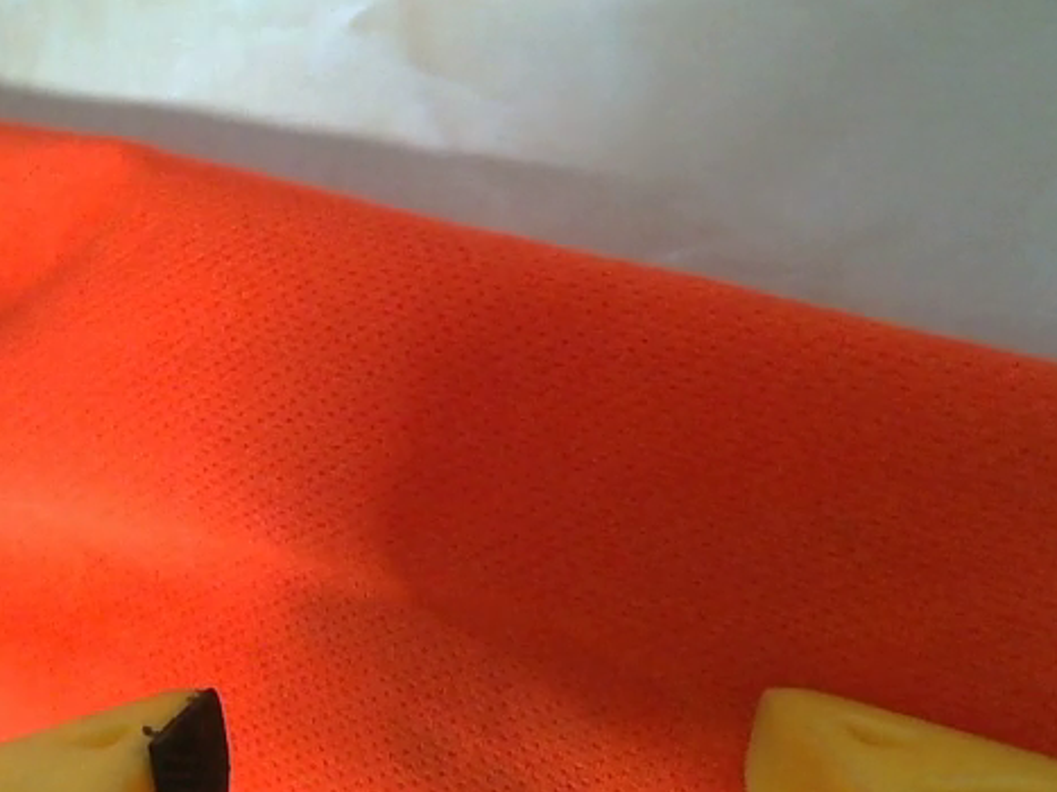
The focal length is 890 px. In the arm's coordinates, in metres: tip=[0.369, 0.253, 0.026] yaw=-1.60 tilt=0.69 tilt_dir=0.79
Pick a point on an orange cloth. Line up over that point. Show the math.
Orange cloth: pixel (487, 512)
Going straight down, the gripper lands at: (532, 708)
Error right in the image ≈ -0.006 m
Error up in the image ≈ 0.022 m
Image right, in the arm's axes = (cos(yaw), sin(yaw)) = (cos(-1.60), sin(-1.60)) = (-0.029, -1.000)
Image up, in the arm's axes = (-sin(yaw), cos(yaw)) = (1.000, -0.029)
Move = error right × image right + error up × image up = -0.006 × (-0.029, -1.000) + 0.022 × (1.000, -0.029) = (0.022, 0.005) m
Target = tip + move = (0.369, 0.253) + (0.022, 0.005) = (0.391, 0.258) m
Length of the move = √(0.022² + 0.005²) = 0.023 m
Already lined up (within 0.02 m)? 0.023 ≥ 0.02, so no
